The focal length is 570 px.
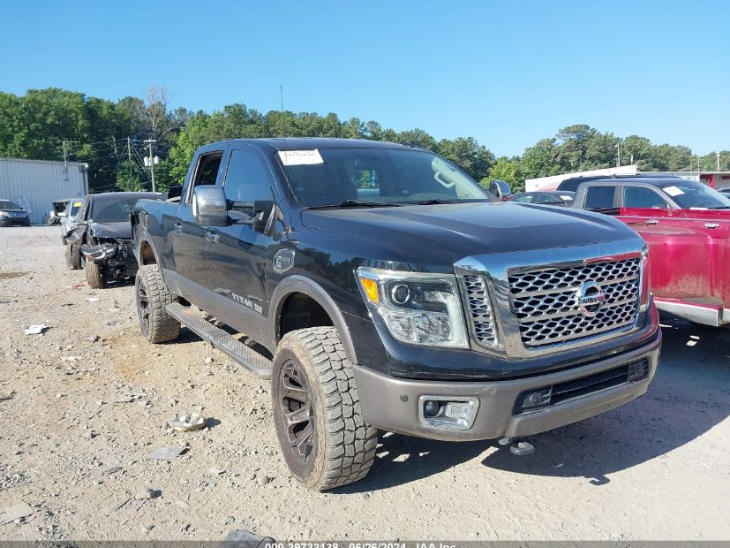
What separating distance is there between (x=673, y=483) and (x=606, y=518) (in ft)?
2.02

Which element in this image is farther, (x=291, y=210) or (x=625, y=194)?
(x=625, y=194)

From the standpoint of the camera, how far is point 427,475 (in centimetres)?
329

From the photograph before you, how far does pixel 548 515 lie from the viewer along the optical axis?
2853 millimetres

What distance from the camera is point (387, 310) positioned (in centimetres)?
257

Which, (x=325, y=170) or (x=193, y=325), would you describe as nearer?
(x=325, y=170)

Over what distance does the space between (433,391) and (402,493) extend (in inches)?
35.6

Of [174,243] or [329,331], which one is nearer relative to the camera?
[329,331]

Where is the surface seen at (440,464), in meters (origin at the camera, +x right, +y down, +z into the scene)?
(0.46, 1.15, 3.44)

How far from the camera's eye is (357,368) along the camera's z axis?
2.73 meters

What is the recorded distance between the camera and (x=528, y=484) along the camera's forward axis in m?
3.18

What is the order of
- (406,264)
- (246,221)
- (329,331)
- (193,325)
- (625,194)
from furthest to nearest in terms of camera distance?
(625,194) → (193,325) → (246,221) → (329,331) → (406,264)

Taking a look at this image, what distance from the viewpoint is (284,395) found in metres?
3.28

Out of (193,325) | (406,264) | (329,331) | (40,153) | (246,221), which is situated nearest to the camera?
(406,264)

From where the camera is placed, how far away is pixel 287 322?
355 cm

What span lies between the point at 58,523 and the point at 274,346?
1448 millimetres

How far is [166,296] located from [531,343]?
4.32 metres

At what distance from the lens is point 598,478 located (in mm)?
3226

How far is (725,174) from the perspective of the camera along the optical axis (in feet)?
45.1

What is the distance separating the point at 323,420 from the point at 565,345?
1231 mm

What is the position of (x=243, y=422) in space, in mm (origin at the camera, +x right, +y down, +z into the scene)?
(-887, 1076, 4122)

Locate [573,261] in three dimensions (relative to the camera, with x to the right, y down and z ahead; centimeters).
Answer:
(100, -6, 273)

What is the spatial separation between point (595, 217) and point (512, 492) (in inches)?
65.0
